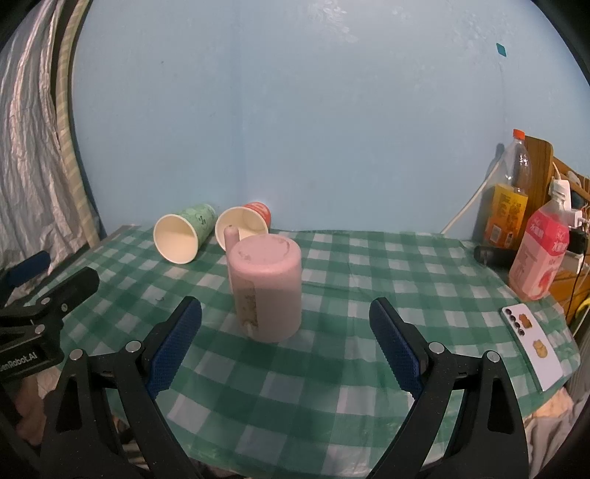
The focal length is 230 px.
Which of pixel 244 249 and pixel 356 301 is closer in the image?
pixel 244 249

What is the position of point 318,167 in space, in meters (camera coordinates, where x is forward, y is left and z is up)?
(0.393, -0.057, 0.129)

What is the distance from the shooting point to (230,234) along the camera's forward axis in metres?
0.248

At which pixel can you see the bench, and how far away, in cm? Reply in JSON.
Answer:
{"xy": [369, 280], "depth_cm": 30.7}

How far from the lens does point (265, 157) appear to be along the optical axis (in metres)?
0.399

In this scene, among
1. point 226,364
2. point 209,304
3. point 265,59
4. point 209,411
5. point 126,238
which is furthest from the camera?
point 126,238

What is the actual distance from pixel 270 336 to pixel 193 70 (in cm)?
47.4

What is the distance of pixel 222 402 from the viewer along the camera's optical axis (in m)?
0.158

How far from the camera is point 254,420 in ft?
0.470

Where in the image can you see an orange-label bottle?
(507, 199)

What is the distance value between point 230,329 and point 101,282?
267 millimetres

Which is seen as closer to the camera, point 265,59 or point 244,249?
point 244,249

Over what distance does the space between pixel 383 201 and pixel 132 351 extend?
0.431 m

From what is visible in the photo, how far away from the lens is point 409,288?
28.4cm

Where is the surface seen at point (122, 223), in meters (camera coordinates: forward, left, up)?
(0.526, 0.468, 0.046)

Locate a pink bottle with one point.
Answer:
[540, 258]

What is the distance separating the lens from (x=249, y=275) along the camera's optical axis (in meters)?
0.184

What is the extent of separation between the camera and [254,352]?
0.210 metres

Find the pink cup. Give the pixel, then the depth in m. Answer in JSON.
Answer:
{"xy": [264, 286], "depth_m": 0.187}

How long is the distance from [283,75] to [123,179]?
45.7cm

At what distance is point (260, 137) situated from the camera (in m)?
0.382
